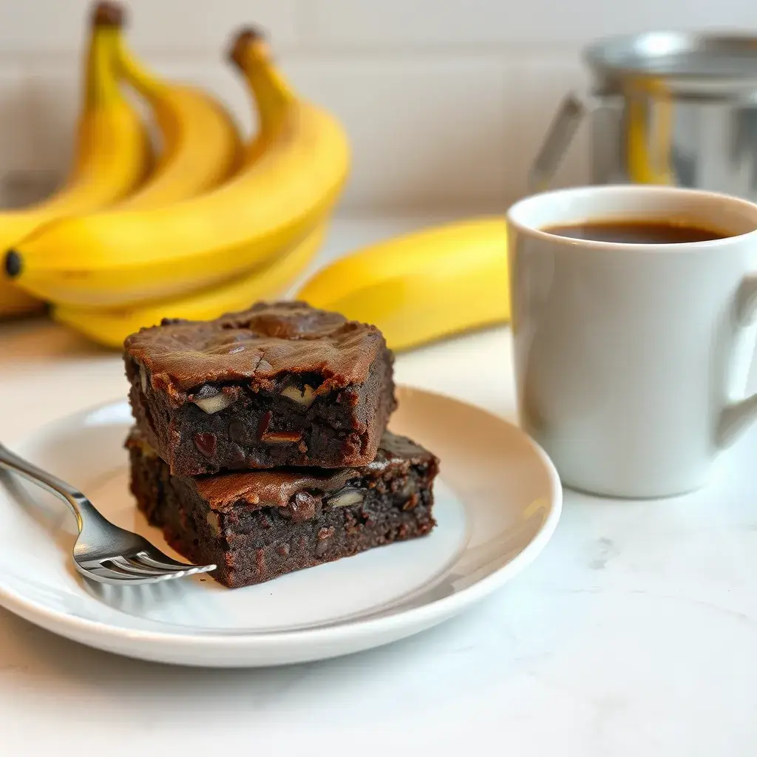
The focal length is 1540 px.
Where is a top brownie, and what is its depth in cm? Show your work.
Position in the image: (260, 389)
Edges: (131, 389), (392, 387)
Apparent size = √((392 − 131)² + (389 − 387)²) = 261 px
Real size ≈ 7.8 cm
Distance from the camera = focal length × real size / apparent size = 1540 × 7.8 / 261 = 46.0 cm
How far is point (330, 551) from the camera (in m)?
0.459
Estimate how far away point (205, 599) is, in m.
0.434
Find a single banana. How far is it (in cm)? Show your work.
Position in the image: (202, 219)
Edges: (48, 297), (341, 131)
Apparent size = √((341 − 48)² + (297 − 131)²) = 337 px
Real size ≈ 13.6 cm
Distance from the camera = focal length × real size / apparent size = 1540 × 13.6 / 337 = 62.1 cm
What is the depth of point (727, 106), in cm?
63.2
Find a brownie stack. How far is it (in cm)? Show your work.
Position in the image: (273, 442)
Edges: (127, 376), (432, 514)
Apparent size = √((432 − 127)² + (514 − 376)²) = 335 px
Real size ≈ 9.9 cm
Distance from the camera = focal length × real size / apparent size = 1540 × 9.9 / 335 = 45.5 cm
